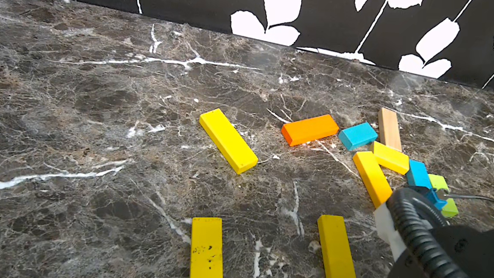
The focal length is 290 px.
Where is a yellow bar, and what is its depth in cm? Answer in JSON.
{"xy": [206, 227], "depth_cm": 29.4}
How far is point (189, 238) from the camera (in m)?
0.296
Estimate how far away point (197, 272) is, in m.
0.268
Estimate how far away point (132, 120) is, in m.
0.356
